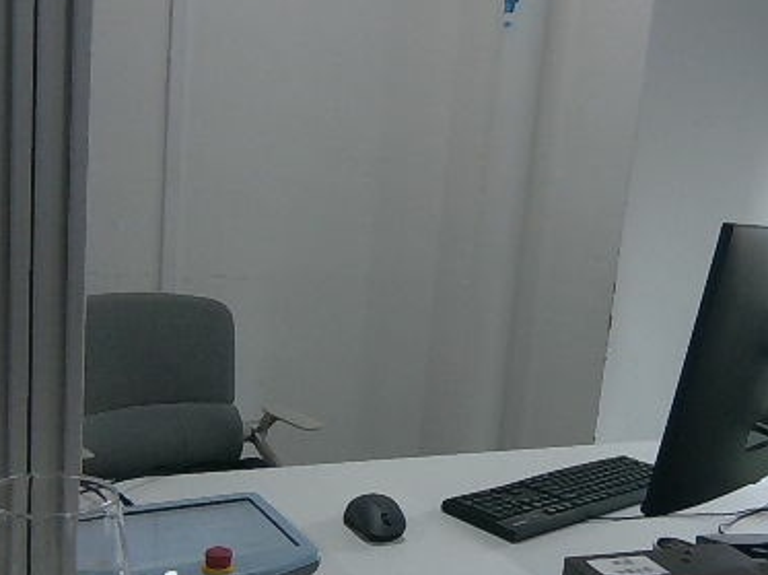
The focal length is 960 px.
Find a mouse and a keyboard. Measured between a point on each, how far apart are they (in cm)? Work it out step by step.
Mouse: pixel (375, 518), depth ≈ 124.8 cm
Keyboard: pixel (526, 508), depth ≈ 136.9 cm
Gap across the image ≈ 20.2 cm
Depth gap = 136.9 - 124.8 = 12.1 cm
Straight-line distance = √(gap across the image² + depth gap²) = √(20.2² + 12.1²) = 23.5 cm
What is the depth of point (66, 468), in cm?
60.2
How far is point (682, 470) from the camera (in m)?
1.02
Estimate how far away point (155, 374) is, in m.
2.19
